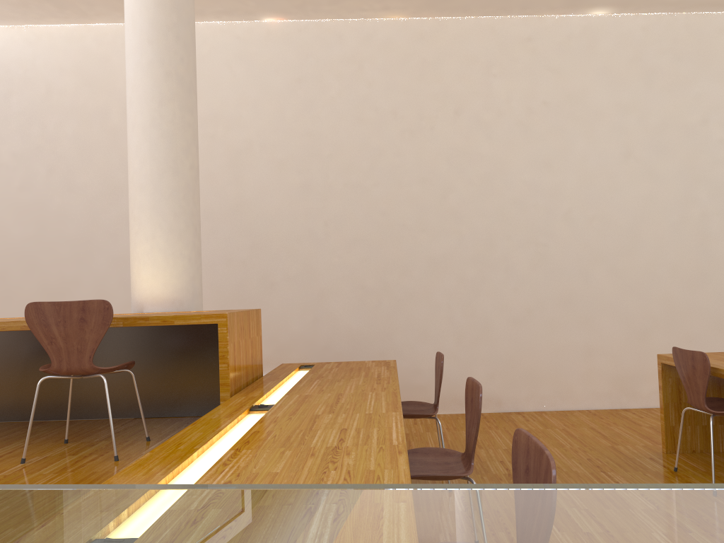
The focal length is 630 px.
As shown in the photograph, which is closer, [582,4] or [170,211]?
[170,211]

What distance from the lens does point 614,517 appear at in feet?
2.77

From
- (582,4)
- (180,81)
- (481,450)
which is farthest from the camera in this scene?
(582,4)

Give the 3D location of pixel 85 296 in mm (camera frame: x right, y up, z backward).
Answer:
(-2434, -221, -5514)

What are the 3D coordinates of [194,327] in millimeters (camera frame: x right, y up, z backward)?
(-971, -326, -3642)

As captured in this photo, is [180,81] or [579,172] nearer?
[180,81]

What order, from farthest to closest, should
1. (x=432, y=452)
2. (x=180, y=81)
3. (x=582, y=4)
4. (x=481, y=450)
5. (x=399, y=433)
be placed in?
(x=582, y=4) → (x=481, y=450) → (x=180, y=81) → (x=432, y=452) → (x=399, y=433)

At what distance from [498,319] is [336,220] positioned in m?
1.63

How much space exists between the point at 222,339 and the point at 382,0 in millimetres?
3519

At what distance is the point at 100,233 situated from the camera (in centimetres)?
553

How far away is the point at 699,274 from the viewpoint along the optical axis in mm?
5303

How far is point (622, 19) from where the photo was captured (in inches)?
213

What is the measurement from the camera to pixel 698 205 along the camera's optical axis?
532cm

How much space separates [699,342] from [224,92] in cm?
461

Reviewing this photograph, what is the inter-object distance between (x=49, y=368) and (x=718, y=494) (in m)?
2.66

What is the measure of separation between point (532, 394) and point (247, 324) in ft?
9.81

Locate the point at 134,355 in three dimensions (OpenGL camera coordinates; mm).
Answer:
(-1323, -492, -3650)

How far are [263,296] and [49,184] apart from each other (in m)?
2.16

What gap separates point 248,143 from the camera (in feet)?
18.1

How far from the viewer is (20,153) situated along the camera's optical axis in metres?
5.58

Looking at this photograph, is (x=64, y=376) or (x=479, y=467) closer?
(x=64, y=376)

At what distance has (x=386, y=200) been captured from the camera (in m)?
5.43

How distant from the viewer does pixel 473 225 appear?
212 inches
